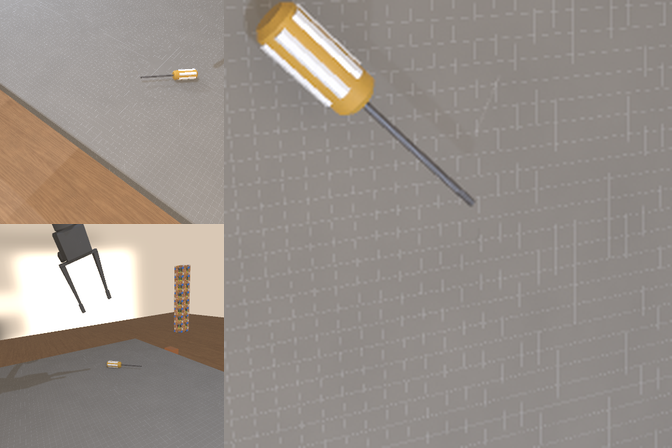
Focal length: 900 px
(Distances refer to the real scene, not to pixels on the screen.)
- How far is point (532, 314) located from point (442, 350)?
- Roughly 0.048 m
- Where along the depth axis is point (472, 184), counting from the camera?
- Roughly 0.404 m
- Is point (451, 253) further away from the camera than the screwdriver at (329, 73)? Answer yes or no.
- Yes
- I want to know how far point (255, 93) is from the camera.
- Roughly 0.351 m
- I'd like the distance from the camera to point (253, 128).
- Roughly 0.354 m
